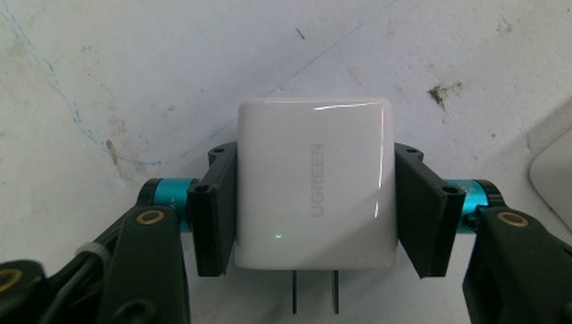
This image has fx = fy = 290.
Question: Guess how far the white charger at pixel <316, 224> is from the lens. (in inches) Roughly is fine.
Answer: 3 in

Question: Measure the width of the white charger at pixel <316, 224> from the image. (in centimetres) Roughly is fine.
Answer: 4 cm

